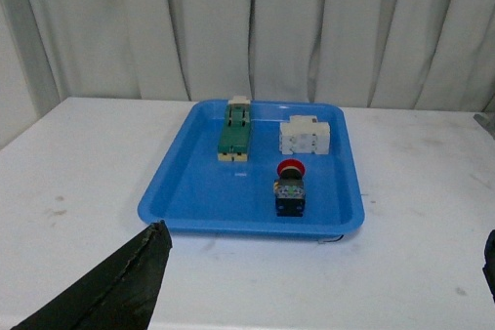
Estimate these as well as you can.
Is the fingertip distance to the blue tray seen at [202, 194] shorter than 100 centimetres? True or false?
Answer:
true
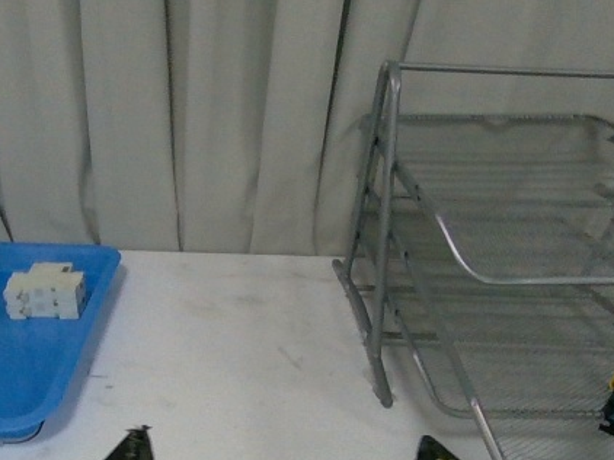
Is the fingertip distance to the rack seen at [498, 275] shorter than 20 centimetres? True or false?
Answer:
false
